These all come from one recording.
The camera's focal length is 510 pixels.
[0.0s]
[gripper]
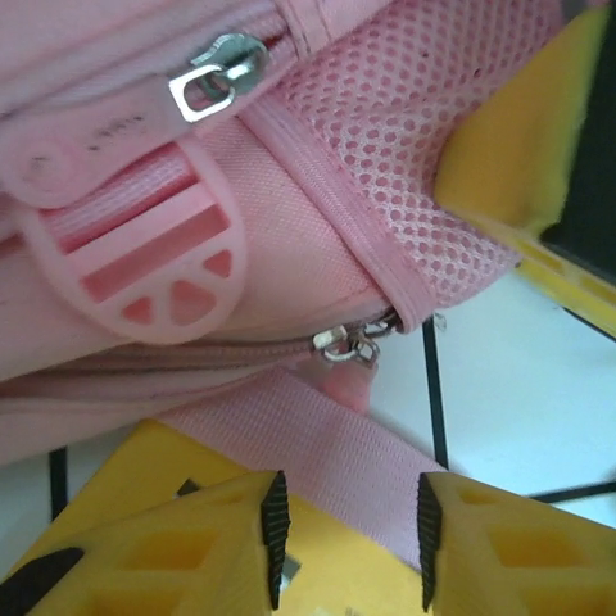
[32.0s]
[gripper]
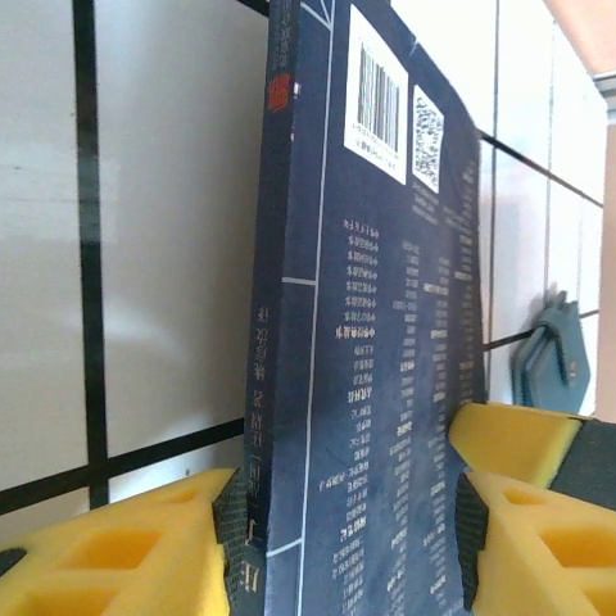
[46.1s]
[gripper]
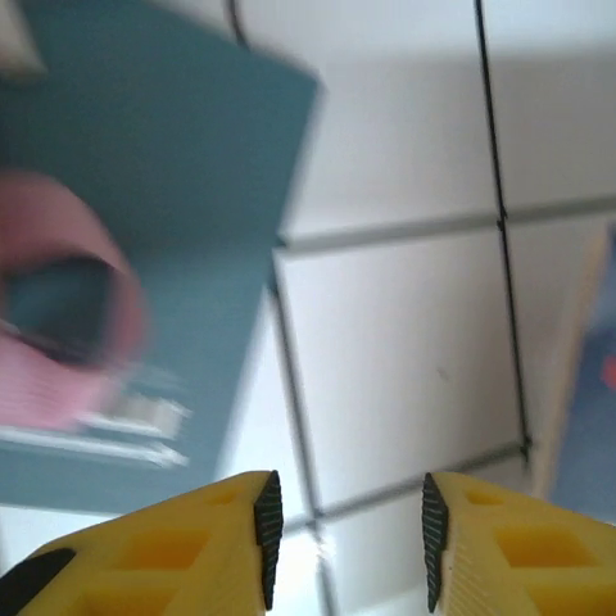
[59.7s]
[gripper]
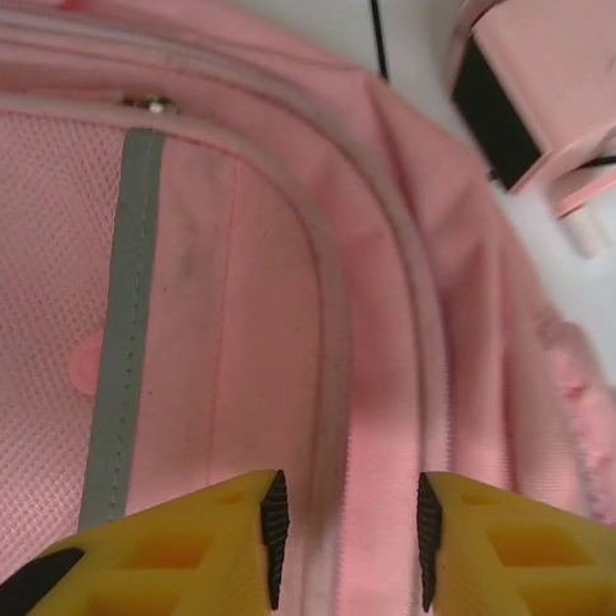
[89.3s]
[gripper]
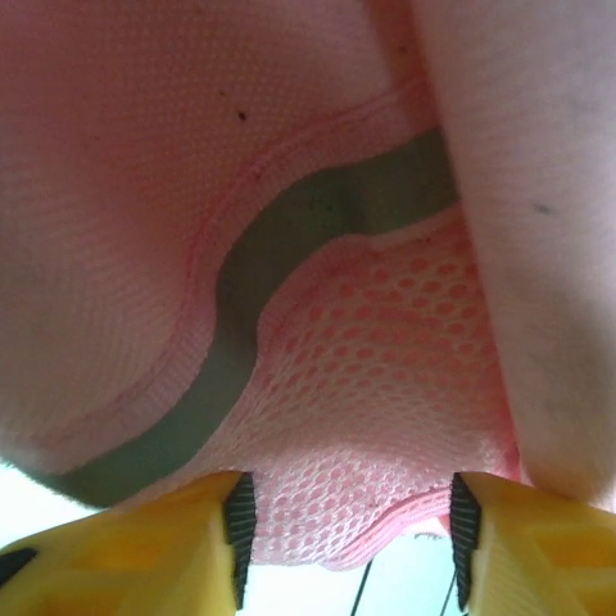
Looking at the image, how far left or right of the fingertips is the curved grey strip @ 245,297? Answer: 1.8 cm to the left
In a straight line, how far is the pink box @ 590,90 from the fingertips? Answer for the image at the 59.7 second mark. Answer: 13.6 cm
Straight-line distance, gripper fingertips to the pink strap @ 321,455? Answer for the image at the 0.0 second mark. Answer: 3.9 cm
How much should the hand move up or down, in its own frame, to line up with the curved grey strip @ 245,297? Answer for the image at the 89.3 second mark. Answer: 3.7 cm up
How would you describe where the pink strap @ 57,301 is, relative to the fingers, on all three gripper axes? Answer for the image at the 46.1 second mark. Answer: 8.0 cm to the left, then 1.3 cm up, then 5.6 cm forward
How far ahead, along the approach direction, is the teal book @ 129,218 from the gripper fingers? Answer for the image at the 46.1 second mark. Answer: 7.3 cm
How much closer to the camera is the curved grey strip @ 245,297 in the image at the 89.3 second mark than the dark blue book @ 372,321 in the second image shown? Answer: 3.9 cm
